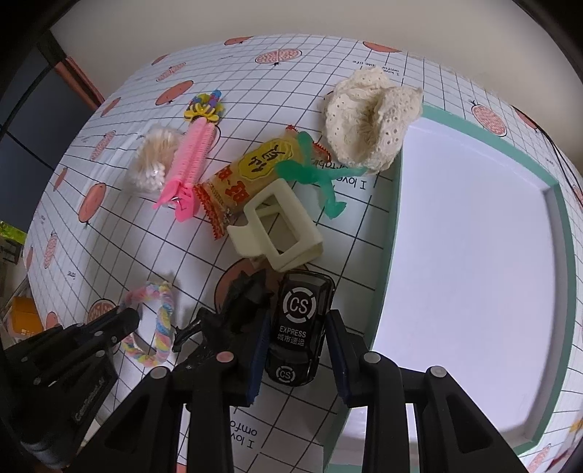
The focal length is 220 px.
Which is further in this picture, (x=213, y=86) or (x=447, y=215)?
(x=213, y=86)

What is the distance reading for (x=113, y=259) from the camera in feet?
0.610

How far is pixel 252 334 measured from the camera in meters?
0.096

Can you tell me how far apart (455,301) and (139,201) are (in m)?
0.305

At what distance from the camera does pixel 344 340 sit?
0.091 metres

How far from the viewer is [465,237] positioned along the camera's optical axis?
0.444 ft

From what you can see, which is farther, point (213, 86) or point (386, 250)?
point (213, 86)

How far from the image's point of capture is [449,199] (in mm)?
145

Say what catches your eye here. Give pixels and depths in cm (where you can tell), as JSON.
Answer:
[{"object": "cream lace scrunchie", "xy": [367, 116]}, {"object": "yellow flower clip", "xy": [203, 107], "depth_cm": 19.2}, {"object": "pink hair roller clip", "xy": [191, 163], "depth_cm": 17.3}, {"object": "yellow snack packet", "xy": [255, 171], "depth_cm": 15.9}, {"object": "black toy car", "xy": [298, 328], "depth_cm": 10.9}]

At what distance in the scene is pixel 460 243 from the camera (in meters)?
0.135

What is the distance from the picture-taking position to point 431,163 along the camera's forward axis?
6.11 inches

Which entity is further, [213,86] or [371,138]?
[213,86]

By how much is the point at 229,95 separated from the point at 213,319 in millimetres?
264

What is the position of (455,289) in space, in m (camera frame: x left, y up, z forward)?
(-0.118, -0.022, 0.128)

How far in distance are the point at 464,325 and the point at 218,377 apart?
0.160 m

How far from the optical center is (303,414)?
0.125 meters

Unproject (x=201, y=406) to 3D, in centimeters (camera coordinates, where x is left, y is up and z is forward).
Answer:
(2.7, -4.5, 5.4)

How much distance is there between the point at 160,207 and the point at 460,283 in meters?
0.267
